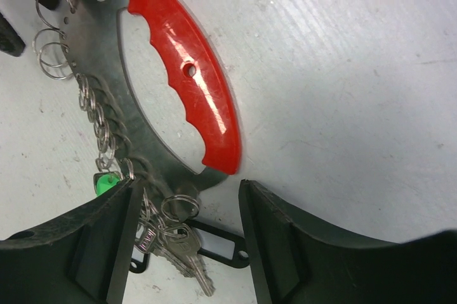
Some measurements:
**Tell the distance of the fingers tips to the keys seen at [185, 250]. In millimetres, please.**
51

